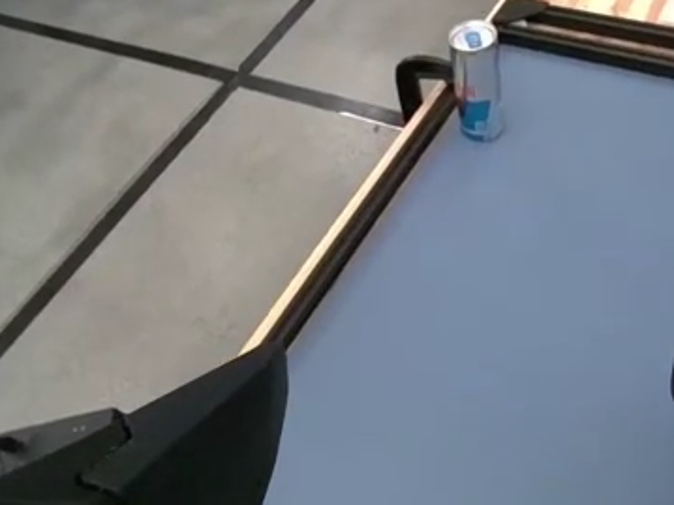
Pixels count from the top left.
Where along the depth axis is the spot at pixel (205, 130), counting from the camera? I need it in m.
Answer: ~2.312 m
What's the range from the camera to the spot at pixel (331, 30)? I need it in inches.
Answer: ~99.2 in
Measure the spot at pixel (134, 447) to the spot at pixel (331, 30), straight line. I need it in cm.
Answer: ~261.8 cm
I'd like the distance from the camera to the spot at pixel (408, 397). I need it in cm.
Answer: ~56.5 cm
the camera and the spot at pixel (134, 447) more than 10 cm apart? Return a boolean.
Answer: false
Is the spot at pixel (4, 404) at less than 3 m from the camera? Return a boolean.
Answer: true
